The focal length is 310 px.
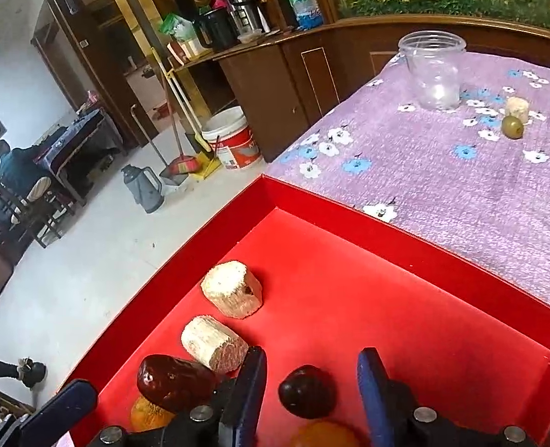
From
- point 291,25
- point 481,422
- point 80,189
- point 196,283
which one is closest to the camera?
point 481,422

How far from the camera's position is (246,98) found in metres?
1.551

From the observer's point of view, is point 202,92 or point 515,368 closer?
point 515,368

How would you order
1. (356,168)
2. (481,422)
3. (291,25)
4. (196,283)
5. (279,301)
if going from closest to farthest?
(481,422)
(279,301)
(196,283)
(356,168)
(291,25)

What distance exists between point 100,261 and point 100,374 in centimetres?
207.7

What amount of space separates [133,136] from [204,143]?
1.811 m

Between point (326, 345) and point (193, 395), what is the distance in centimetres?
7.8

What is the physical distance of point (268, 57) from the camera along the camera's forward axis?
1260 millimetres

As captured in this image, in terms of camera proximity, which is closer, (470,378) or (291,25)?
(470,378)

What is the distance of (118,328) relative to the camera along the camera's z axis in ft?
0.617

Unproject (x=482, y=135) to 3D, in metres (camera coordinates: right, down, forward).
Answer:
(0.203, -0.099, 0.251)

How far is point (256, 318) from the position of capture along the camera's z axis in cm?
18.8

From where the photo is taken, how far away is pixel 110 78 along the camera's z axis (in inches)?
114.07

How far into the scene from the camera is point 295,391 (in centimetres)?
12.9

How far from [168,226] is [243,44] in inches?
44.74

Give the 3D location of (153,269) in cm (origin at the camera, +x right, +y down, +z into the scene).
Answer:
(-67.8, 23.1, 160.5)

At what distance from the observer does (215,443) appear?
0.064 metres

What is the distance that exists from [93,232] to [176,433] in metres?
2.725

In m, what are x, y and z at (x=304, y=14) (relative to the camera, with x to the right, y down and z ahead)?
(0.093, -0.931, 1.121)

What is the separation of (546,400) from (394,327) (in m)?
0.094

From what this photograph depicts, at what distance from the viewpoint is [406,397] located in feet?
0.257

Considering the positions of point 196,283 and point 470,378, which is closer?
point 470,378

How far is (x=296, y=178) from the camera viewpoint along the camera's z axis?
28.8 cm
